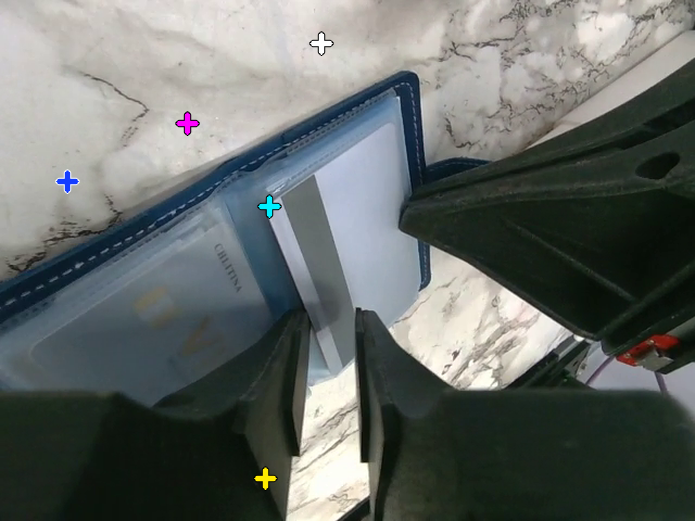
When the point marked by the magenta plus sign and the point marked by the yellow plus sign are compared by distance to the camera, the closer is the point marked by the yellow plus sign.
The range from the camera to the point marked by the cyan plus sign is 117 millimetres.
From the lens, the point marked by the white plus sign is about 122 millimetres away.
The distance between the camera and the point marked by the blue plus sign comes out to 94 millimetres.
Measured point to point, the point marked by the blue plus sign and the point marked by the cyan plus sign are 47 millimetres apart.
